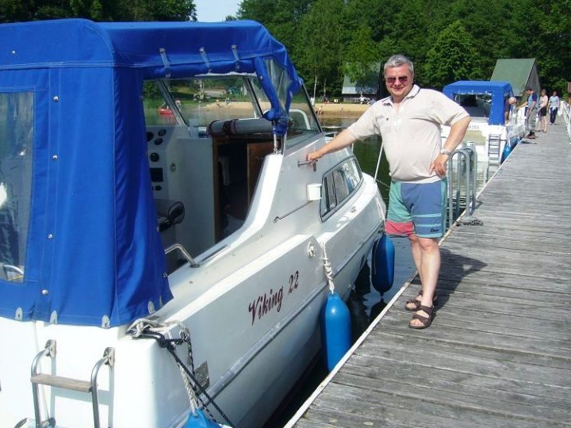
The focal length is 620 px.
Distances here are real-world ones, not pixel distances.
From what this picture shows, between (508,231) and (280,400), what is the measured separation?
13.6 feet

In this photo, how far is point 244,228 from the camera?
12.9 ft

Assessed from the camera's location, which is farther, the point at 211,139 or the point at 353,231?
the point at 353,231

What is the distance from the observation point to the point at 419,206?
13.6 feet

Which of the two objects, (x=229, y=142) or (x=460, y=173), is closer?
(x=229, y=142)

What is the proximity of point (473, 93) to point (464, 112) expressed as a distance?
60.2ft

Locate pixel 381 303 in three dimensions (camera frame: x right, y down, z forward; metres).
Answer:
(1.21, 1.12, 7.70)

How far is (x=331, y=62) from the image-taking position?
7279cm

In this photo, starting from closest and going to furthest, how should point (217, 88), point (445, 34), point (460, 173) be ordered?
point (217, 88), point (460, 173), point (445, 34)

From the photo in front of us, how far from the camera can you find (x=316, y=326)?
4741mm

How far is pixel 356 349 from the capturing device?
13.3 feet

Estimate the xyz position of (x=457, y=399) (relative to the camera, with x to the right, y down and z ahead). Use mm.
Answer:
(951, 1026, 3412)

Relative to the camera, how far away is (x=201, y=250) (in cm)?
450

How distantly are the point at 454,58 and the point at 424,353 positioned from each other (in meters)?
66.1

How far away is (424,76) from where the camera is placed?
69.9 metres

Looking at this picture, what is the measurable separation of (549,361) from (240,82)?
3.43 m

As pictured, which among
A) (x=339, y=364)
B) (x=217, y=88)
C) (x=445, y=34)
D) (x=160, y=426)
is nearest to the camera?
(x=160, y=426)

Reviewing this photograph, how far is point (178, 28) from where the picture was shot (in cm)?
319

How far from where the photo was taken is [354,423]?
10.5 feet

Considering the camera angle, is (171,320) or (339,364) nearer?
(171,320)

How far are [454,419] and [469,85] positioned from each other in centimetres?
1981

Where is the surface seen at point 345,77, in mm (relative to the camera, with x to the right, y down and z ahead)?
(6790, -15521, 69918)

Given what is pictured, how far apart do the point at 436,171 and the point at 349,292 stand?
7.93ft
